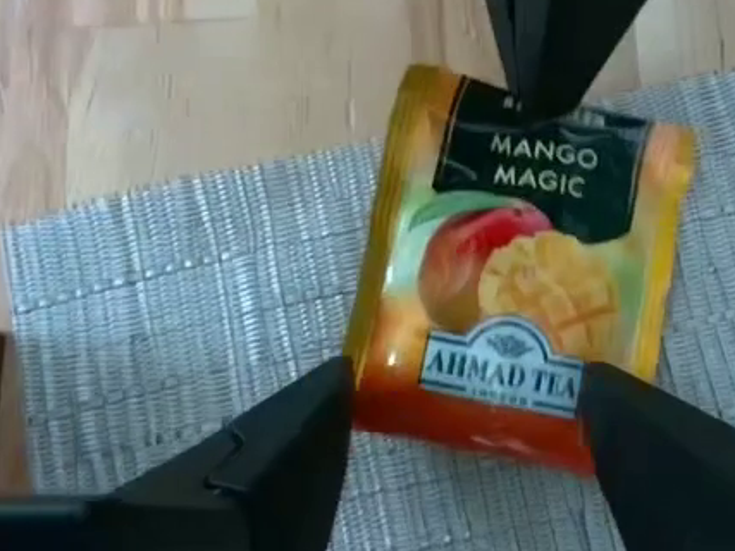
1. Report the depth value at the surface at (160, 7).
around 13.7 centimeters
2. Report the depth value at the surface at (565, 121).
around 11.2 centimeters
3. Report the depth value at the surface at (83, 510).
around 3.6 centimeters
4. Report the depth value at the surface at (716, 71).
around 12.0 centimeters
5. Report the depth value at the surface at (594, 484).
around 11.0 centimeters
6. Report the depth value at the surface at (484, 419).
around 10.6 centimeters
